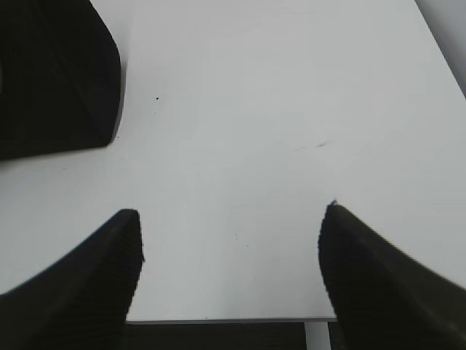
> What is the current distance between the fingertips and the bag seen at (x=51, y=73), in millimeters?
~309mm.
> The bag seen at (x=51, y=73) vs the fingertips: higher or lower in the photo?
Higher.
